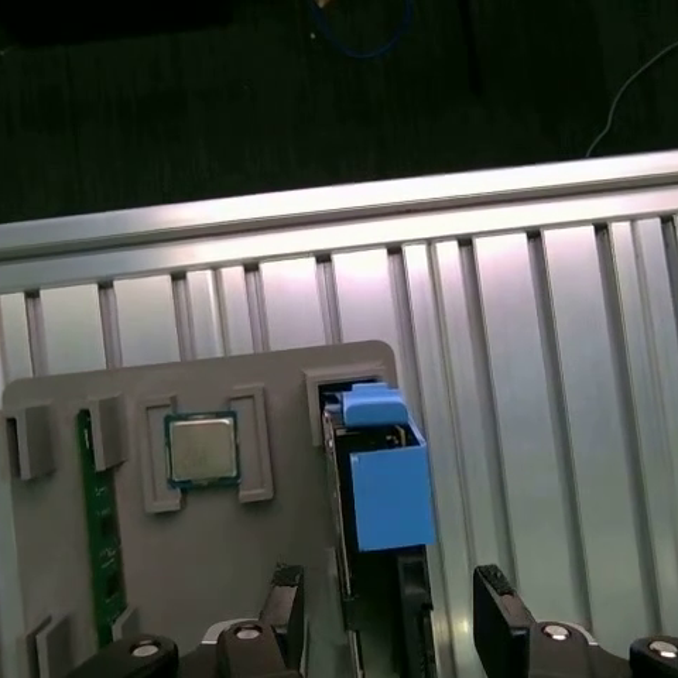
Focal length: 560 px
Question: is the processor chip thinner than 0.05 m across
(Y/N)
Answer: Y.

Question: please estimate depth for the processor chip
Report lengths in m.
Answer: 0.281

